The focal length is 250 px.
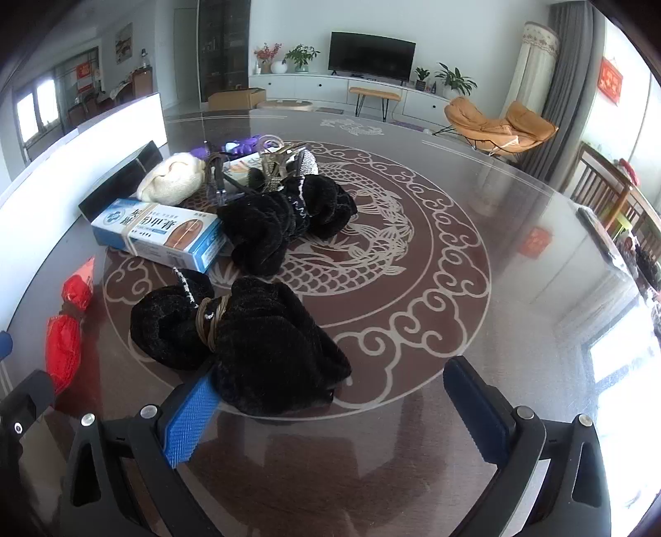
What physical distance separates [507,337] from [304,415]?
142 mm

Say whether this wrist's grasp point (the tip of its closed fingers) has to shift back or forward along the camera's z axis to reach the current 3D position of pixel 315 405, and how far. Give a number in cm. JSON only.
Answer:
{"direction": "back", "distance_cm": 2.1}

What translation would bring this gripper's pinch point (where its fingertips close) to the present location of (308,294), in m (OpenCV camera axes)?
(-0.017, -0.030, 0.026)

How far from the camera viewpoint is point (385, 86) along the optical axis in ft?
6.322

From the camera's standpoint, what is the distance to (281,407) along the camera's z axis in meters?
0.094

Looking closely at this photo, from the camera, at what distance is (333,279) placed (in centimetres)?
16.4

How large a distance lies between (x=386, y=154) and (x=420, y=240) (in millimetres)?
177

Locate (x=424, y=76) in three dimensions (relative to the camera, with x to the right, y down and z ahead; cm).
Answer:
(91.5, -210.2, 182.8)

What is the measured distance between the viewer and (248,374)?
90 millimetres

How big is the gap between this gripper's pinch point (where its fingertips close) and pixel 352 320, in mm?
24

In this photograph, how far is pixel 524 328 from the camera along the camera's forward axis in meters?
0.151

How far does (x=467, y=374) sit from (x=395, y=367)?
47 mm

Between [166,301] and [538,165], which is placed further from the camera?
[538,165]

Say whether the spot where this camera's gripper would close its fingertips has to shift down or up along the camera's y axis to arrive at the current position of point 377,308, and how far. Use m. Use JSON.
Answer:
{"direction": "up", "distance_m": 0.021}

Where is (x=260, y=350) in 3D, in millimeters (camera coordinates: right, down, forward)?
(-28, 26, 91)

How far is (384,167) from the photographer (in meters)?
0.278

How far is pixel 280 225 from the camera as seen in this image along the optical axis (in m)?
0.144

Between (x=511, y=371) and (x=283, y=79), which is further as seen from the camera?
(x=283, y=79)

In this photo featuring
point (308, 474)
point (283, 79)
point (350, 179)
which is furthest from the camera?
point (283, 79)

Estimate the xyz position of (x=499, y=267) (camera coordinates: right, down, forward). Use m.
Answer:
(0.144, -0.014, 0.189)

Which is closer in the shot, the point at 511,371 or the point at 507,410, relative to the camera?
the point at 507,410

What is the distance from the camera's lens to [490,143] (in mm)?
1244

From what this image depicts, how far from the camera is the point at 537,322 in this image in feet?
0.509

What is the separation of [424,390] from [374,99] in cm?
272.0

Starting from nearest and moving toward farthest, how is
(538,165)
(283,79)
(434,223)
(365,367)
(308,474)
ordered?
(308,474) → (365,367) → (434,223) → (538,165) → (283,79)

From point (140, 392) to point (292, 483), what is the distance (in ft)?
0.312

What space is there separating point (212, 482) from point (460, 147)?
1.843 feet
